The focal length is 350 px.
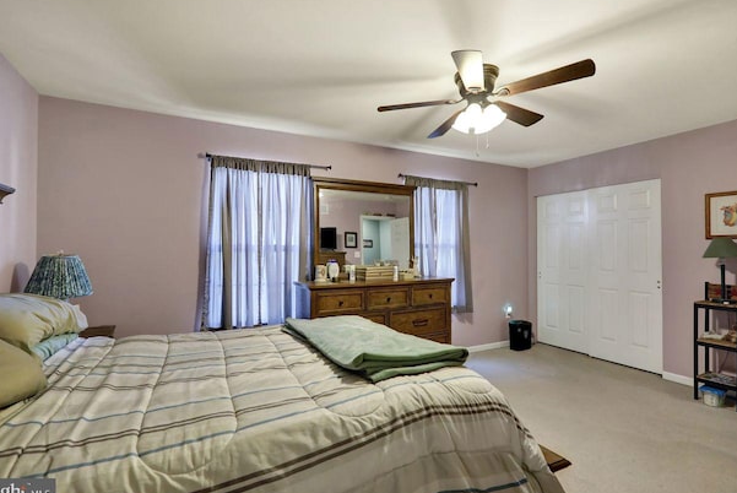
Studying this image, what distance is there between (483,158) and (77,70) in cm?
425

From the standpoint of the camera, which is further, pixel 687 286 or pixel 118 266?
pixel 687 286

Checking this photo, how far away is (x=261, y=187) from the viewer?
3488mm

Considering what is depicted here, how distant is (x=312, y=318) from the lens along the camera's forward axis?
322 cm

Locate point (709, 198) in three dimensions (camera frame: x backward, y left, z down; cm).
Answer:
(-345, -327, -47)

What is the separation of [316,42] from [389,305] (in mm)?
2432

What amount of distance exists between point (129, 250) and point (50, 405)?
7.20 feet

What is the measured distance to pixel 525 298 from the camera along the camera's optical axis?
17.2 ft

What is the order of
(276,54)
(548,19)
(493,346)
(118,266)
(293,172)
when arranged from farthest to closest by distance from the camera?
1. (493,346)
2. (293,172)
3. (118,266)
4. (276,54)
5. (548,19)

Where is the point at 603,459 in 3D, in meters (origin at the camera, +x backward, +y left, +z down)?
(-2.32, -1.52, 1.37)

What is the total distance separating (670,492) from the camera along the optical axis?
2.01 metres

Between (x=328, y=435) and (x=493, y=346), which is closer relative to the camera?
(x=328, y=435)

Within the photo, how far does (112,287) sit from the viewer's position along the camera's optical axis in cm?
296

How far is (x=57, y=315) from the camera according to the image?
1.78 metres

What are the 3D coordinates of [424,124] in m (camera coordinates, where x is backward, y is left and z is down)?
(-3.40, -0.54, -1.17)

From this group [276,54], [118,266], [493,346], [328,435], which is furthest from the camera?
[493,346]

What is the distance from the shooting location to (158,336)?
2088mm

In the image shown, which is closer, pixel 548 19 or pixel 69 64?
pixel 548 19

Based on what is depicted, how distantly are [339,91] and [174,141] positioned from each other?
1619 mm

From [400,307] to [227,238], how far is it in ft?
6.02

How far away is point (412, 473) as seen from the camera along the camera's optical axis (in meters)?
1.20

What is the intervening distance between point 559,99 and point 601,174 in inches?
79.2

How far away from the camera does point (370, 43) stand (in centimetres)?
209
